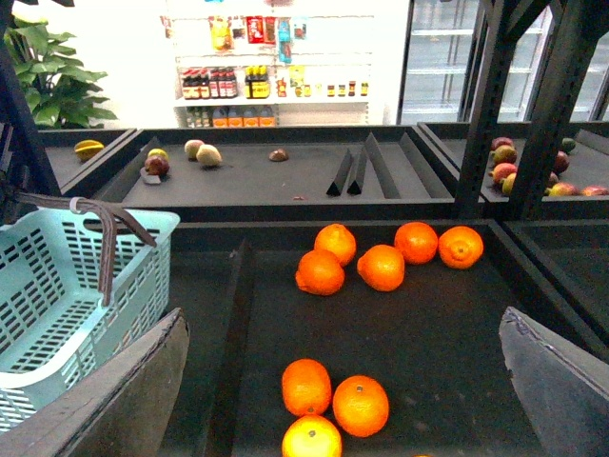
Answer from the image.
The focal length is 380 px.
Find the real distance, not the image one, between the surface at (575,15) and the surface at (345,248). Straight line: 58.3 centimetres.
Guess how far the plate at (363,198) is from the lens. I can't find the plate in this picture.
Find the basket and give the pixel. (56,304)
